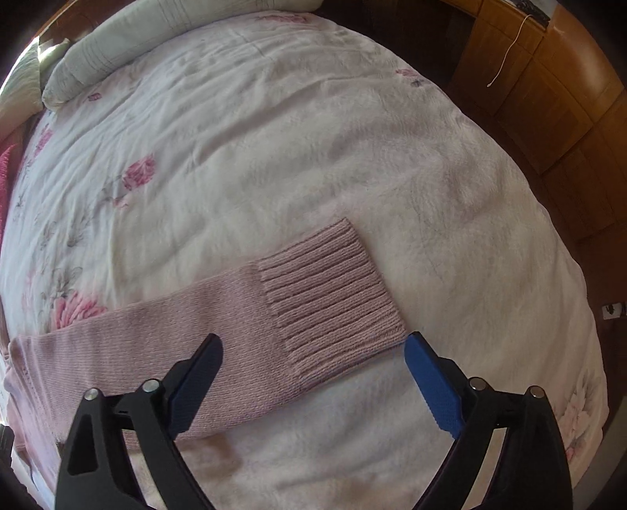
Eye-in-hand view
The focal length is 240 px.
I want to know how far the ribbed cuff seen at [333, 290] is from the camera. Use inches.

approx. 5.8 inches

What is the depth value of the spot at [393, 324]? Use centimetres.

approx. 13.8 centimetres

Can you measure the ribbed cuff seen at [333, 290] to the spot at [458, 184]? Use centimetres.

approx. 14.2 centimetres

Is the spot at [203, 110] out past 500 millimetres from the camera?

no

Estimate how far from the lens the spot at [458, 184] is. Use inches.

approx. 6.7 inches

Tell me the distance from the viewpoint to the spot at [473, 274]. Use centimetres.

approx. 14.7 centimetres

